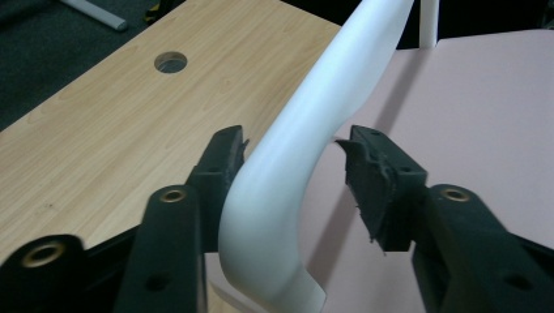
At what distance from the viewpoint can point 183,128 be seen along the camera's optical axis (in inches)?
14.94

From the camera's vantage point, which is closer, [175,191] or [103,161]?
[175,191]

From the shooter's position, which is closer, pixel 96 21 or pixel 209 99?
pixel 209 99

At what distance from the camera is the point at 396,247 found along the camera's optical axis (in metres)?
0.087

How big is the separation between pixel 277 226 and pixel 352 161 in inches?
1.60

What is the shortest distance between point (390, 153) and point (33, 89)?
1545mm

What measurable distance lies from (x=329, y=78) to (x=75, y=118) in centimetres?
39.7

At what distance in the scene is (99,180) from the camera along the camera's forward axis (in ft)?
1.082

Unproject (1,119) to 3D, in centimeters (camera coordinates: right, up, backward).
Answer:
(-107.1, 14.6, -109.7)

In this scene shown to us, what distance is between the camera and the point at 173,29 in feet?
1.576

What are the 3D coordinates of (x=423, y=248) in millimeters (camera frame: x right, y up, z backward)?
(40, -25, -77)

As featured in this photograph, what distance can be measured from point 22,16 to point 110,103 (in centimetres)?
155.3

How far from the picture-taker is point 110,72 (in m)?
0.419

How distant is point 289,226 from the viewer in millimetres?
86

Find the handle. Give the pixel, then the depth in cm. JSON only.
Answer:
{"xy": [294, 162], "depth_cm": 8.5}

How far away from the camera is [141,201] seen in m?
0.322

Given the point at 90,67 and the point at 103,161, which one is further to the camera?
the point at 90,67

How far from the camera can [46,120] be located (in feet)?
1.200
